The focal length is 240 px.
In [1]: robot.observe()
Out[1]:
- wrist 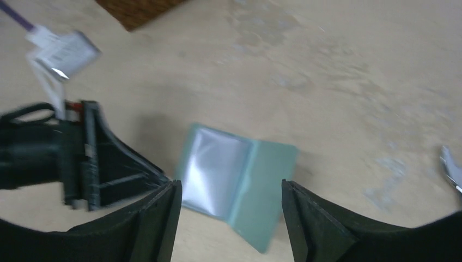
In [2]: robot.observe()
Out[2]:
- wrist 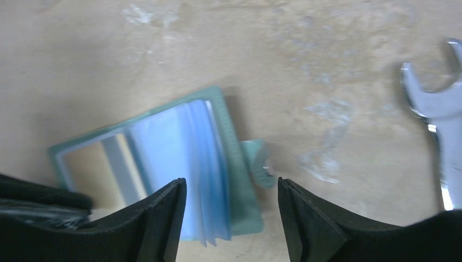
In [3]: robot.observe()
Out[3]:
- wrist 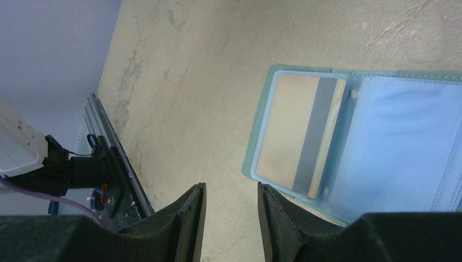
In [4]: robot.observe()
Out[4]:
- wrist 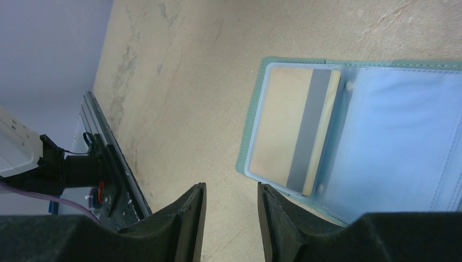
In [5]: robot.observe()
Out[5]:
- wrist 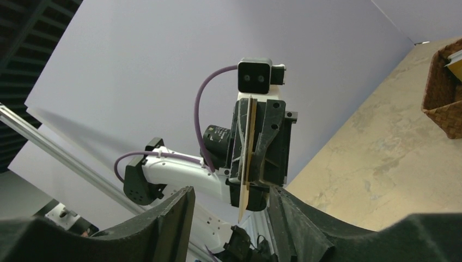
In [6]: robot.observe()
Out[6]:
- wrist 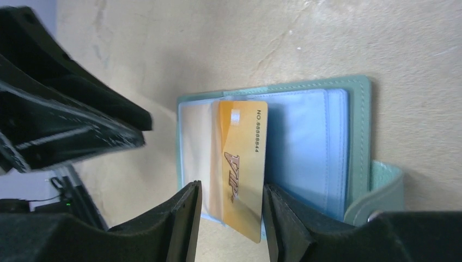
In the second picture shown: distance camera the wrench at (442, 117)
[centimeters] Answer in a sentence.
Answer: The wrench at (442, 117) sits 15 centimetres from the camera.
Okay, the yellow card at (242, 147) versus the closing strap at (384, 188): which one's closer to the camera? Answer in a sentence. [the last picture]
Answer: Of the yellow card at (242, 147) and the closing strap at (384, 188), the one in front from the camera's view is the closing strap.
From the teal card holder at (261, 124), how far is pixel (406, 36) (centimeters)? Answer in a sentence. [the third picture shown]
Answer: The straight-line distance between the teal card holder at (261, 124) and pixel (406, 36) is 12 centimetres.
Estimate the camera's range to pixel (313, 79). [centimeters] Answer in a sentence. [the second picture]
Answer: The range from the camera to pixel (313, 79) is 17 centimetres.
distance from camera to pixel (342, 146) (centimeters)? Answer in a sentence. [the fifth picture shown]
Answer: Measured from the camera, pixel (342, 146) is 70 centimetres away.
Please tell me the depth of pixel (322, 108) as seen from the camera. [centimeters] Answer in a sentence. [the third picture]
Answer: Measured from the camera, pixel (322, 108) is 17 centimetres away.
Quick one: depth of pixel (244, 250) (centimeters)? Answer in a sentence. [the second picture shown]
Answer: Relative to the camera, pixel (244, 250) sits at a depth of 18 centimetres.
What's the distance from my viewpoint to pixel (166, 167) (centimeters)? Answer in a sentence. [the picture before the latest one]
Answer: By my estimate, pixel (166, 167) is 44 centimetres from the camera.
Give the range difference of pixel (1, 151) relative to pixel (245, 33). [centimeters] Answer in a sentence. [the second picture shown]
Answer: Along the optical axis, pixel (1, 151) lies beyond pixel (245, 33) by 4 centimetres.
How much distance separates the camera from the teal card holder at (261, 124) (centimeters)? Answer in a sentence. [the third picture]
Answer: Relative to the camera, the teal card holder at (261, 124) sits at a depth of 21 centimetres.
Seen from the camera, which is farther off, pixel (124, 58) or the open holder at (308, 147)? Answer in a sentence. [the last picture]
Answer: Between pixel (124, 58) and the open holder at (308, 147), the one lying at greater depth is pixel (124, 58).
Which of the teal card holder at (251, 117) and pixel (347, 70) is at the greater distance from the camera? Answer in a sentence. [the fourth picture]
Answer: Checking the teal card holder at (251, 117) against pixel (347, 70), the farther from the camera turns out to be the teal card holder at (251, 117).
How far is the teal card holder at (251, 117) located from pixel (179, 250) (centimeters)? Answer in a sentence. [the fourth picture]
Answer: The real-world distance between the teal card holder at (251, 117) and pixel (179, 250) is approximately 15 centimetres.
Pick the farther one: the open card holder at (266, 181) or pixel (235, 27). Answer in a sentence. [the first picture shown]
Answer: Between the open card holder at (266, 181) and pixel (235, 27), the greater distance from the camera belongs to pixel (235, 27).
